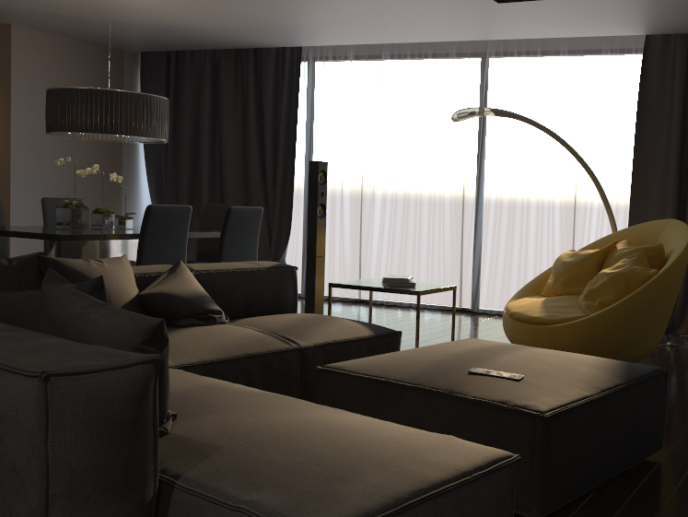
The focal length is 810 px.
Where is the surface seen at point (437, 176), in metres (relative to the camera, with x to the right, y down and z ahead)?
(0.91, -0.80, 7.84)

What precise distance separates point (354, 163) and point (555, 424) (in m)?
5.89

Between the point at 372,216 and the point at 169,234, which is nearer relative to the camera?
the point at 169,234

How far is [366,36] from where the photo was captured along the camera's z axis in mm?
7261

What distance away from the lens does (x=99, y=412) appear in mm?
1763

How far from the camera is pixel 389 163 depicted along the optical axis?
8.07m

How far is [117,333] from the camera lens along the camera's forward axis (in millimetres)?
2135

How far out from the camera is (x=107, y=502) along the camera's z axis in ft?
5.88

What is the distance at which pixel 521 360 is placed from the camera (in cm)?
311

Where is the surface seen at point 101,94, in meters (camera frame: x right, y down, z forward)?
(-1.59, -1.10, 5.75)

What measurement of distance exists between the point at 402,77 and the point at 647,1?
2993 millimetres

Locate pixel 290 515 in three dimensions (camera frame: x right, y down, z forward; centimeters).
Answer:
(-11, 53, 171)

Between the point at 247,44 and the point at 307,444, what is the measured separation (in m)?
6.56

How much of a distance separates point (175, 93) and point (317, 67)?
5.38 ft

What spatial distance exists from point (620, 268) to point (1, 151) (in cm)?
587

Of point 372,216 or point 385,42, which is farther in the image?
point 372,216

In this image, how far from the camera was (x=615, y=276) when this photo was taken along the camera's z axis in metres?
4.68

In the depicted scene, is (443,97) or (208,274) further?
(443,97)

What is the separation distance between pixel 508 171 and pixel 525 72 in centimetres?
94

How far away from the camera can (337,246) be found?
841 cm

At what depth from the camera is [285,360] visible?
3.59m

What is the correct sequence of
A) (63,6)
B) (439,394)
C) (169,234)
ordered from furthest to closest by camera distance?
1. (63,6)
2. (169,234)
3. (439,394)

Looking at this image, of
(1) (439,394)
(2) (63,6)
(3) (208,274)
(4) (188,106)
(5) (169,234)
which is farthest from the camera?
(4) (188,106)
